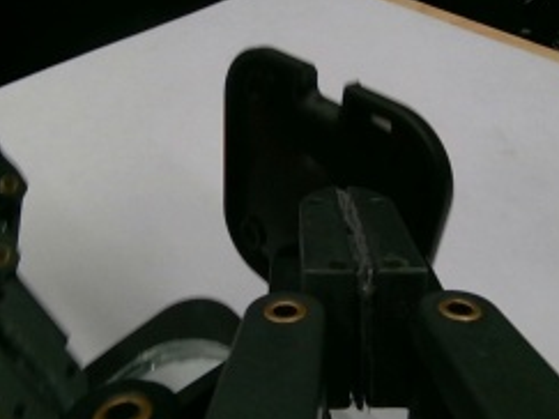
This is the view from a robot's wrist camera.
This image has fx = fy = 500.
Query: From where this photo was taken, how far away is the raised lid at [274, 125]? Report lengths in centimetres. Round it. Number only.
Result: 13
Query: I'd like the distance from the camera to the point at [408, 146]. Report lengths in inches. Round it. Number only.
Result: 4
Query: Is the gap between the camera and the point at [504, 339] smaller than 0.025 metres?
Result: No.
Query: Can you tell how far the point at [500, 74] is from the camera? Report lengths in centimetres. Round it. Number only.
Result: 39
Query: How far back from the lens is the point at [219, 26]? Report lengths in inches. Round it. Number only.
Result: 20
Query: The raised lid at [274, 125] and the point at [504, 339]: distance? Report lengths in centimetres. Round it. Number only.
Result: 8
